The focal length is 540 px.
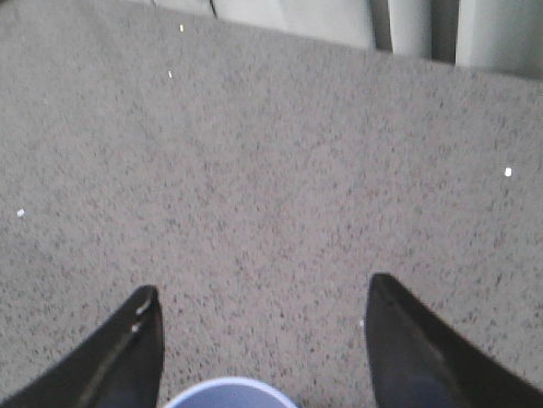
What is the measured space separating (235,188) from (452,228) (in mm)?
169

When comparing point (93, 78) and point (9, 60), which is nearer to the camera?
point (93, 78)

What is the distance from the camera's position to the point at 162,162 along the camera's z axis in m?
0.48

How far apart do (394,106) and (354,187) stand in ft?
0.31

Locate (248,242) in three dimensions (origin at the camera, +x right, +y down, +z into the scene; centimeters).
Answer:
(-1.7, 2.9, 40.4)

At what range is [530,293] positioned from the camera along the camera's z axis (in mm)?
339

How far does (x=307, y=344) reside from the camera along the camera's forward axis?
34.7cm

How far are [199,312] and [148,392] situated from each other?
0.28 metres

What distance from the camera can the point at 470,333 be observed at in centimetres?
33.2

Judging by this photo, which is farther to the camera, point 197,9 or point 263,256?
point 197,9

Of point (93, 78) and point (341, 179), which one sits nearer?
point (341, 179)

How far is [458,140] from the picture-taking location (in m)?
0.42

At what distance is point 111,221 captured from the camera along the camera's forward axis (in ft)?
1.46

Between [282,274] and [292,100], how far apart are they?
18.3cm

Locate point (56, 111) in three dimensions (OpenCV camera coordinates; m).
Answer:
(-0.226, -0.097, 0.558)

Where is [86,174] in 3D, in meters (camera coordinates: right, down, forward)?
(-0.168, -0.027, 0.486)

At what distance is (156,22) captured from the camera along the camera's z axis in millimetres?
627

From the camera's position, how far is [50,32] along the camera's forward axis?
2.179 feet

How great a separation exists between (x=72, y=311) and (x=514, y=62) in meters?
0.42

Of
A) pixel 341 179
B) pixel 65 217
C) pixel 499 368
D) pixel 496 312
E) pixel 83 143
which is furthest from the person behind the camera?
pixel 83 143

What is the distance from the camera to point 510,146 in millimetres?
411

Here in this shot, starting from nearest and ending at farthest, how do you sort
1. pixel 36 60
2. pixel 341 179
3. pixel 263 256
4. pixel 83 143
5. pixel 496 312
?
pixel 496 312 < pixel 263 256 < pixel 341 179 < pixel 83 143 < pixel 36 60

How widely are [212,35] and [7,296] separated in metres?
0.34
